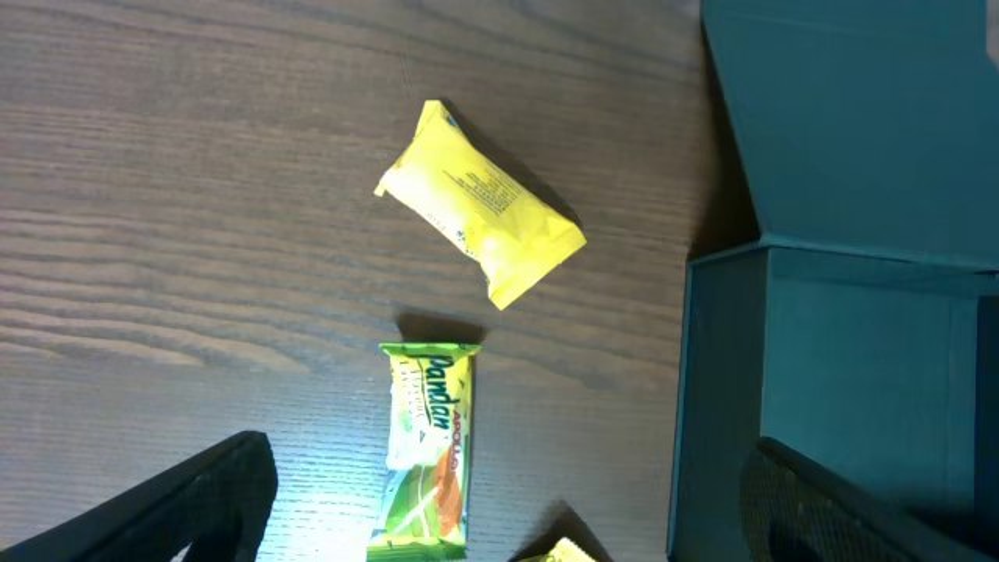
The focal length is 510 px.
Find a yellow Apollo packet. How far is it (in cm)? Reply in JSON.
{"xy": [511, 233], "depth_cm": 27.6}
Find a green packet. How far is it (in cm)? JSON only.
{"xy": [422, 529], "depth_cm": 27.0}
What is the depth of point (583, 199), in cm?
31.3
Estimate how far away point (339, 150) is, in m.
0.30
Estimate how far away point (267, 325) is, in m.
0.29
